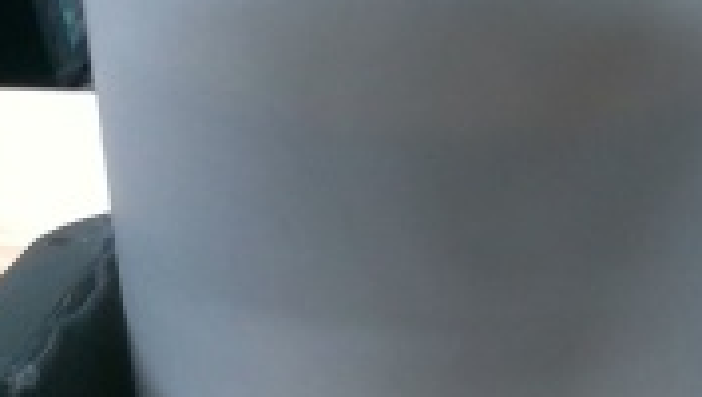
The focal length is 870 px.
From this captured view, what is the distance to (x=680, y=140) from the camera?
5.8 centimetres

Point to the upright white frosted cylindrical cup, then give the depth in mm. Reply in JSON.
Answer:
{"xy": [446, 240], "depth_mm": 58}

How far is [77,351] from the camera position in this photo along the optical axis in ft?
0.24

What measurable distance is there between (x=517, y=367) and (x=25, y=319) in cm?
4.1

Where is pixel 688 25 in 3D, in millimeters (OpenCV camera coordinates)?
(21, -11, 54)

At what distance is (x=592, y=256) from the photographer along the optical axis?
0.06m

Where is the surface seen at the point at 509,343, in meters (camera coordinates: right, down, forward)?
(0.011, 0.010, 0.062)

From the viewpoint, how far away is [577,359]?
64 mm

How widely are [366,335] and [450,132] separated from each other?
0.054ft

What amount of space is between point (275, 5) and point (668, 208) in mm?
30

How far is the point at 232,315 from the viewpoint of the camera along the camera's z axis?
0.07 metres

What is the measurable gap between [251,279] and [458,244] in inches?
0.61

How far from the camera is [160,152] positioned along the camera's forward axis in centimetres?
6.3

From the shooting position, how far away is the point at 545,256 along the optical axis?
5.9cm

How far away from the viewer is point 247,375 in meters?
0.07
